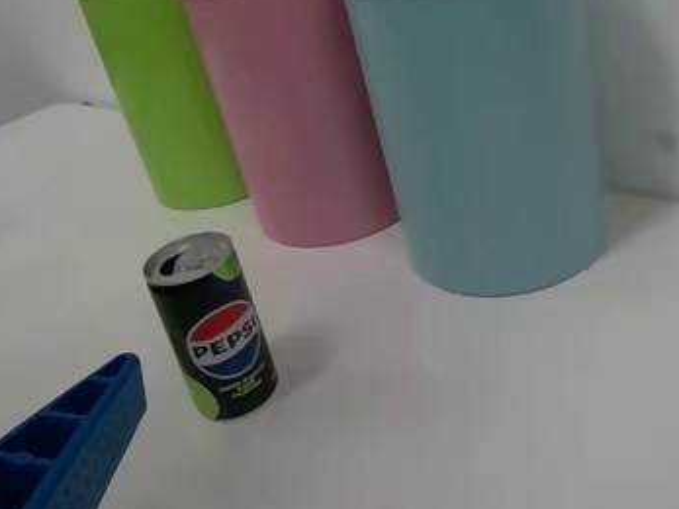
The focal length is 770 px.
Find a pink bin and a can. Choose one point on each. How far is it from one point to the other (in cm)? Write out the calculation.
Pink bin: at (276, 47), depth ≈ 55.4 cm
Can: at (202, 294), depth ≈ 42.4 cm
Offset in the image plane ≈ 15.4 cm
Depth offset = 55.4 - 42.4 = 13.0 cm
Straight-line distance = √(offset in the image plane² + depth offset²) = √(15.4² + 13.0²) = 20.2 cm
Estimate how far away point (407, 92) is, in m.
0.476
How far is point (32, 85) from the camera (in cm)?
119.7
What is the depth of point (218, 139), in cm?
70.4
